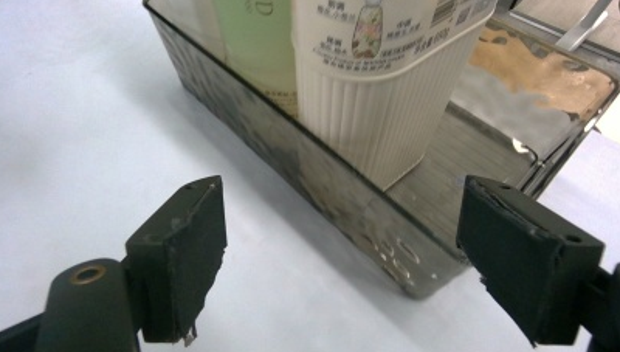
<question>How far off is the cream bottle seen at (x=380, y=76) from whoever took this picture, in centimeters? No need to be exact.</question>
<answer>The camera is 12 cm from the cream bottle seen at (x=380, y=76).</answer>
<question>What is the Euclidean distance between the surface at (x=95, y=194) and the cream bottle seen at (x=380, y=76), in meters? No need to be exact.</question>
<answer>Roughly 0.22 m in a straight line.</answer>
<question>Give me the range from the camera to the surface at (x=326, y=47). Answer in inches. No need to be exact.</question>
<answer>Estimated at 5 in.</answer>
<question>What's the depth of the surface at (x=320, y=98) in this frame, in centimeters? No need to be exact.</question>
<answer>It's 14 cm away.</answer>
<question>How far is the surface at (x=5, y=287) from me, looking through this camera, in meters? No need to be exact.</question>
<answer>Somewhere near 0.20 m.</answer>
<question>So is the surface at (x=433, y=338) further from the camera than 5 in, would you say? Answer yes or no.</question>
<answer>yes</answer>
